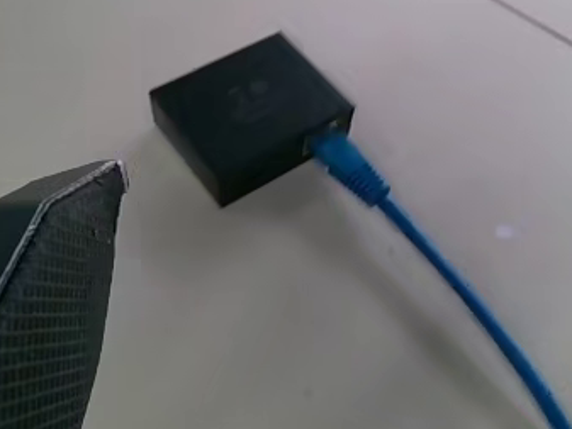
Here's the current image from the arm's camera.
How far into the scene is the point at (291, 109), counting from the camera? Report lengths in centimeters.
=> Estimated at 21.2 cm.
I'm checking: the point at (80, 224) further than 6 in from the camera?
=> nope
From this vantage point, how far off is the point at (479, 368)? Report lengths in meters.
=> I'd estimate 0.186 m.
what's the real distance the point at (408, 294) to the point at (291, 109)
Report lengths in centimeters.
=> ~6.7 cm
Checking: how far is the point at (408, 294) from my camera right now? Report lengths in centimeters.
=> The camera is 19.9 cm from the point at (408, 294).
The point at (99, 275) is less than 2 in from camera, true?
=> nope
